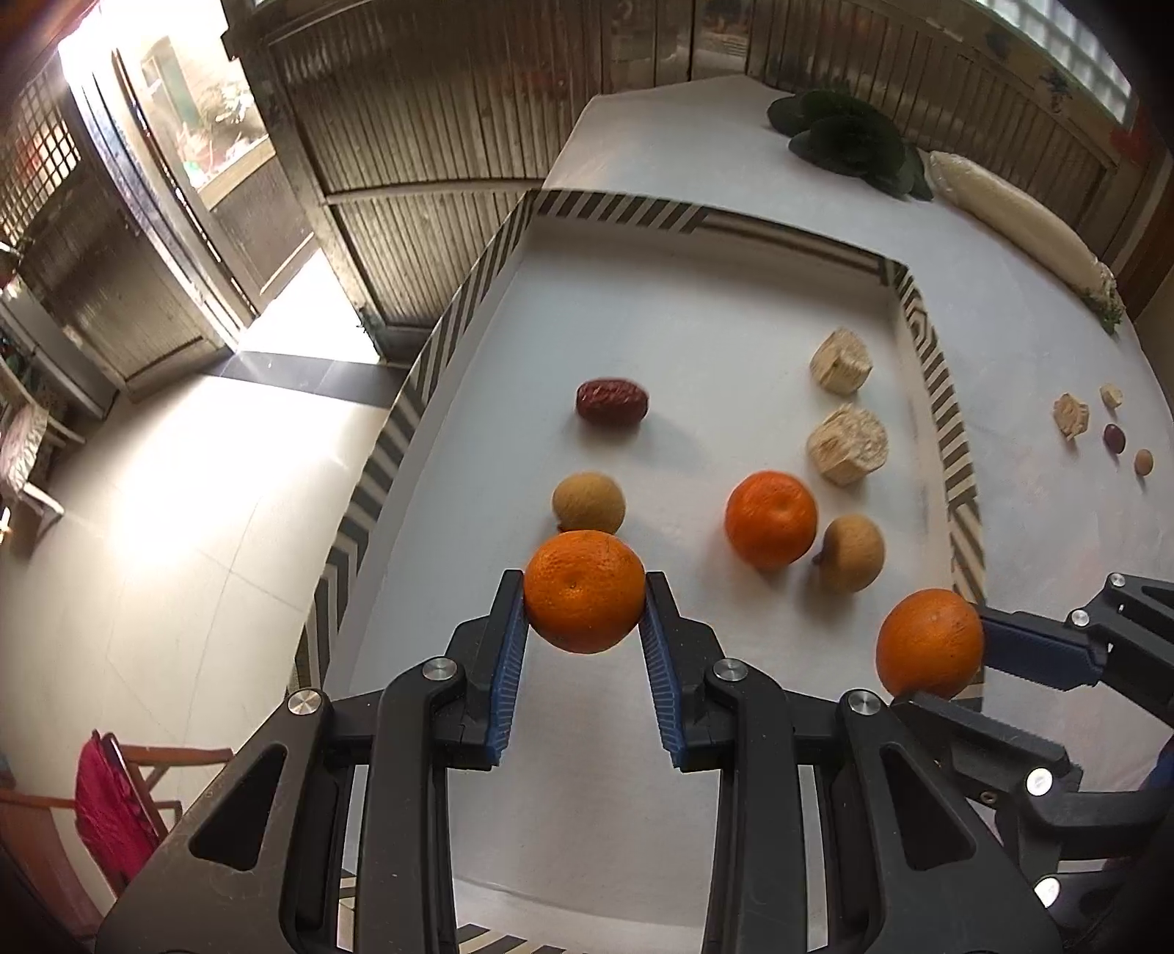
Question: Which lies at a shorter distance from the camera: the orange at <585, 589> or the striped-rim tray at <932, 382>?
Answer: The orange

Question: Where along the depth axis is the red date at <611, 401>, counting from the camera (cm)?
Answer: 17.3 centimetres

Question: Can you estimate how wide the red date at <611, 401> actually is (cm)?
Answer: 2.0 centimetres

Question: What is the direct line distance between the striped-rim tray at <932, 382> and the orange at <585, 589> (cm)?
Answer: 19.2 centimetres

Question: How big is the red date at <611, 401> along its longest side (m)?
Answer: 0.029 metres

